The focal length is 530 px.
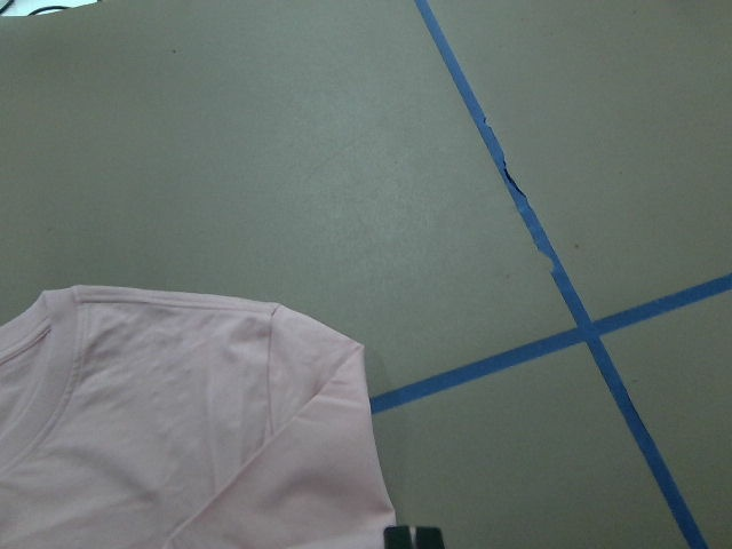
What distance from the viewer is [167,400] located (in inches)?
12.70

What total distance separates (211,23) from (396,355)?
1.070 feet

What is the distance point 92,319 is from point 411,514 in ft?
0.765

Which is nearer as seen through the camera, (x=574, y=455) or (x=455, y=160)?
(x=574, y=455)

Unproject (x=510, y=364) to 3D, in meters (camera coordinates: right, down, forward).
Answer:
(0.090, 0.058, 0.333)

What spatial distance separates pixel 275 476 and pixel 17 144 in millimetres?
315

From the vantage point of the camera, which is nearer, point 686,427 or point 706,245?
point 686,427

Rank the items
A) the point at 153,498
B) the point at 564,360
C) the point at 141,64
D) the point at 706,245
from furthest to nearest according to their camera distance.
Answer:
the point at 141,64, the point at 706,245, the point at 564,360, the point at 153,498

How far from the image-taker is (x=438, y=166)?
39.4 centimetres

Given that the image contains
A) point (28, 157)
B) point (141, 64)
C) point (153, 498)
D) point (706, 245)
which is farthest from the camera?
point (141, 64)

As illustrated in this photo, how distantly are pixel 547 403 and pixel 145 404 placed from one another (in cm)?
24.5

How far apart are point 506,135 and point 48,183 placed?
342 millimetres

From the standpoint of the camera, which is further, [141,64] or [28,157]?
[141,64]

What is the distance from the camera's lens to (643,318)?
0.346 m

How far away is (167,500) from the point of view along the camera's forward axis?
0.983 ft

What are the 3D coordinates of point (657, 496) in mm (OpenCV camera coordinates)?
(166, 129, 302)

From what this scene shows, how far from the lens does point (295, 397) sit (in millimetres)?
323

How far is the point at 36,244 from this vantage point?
14.35 inches

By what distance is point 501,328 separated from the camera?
34.3 centimetres

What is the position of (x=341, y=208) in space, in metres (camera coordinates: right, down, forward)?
(-0.019, -0.046, 0.379)

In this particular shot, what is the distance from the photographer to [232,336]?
338 mm

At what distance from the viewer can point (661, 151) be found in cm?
39.9

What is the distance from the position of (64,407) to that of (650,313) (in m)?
0.374
